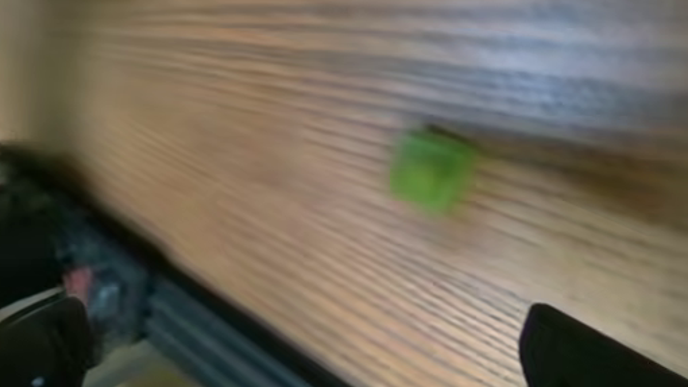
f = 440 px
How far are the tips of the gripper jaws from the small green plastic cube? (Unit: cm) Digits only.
11.2
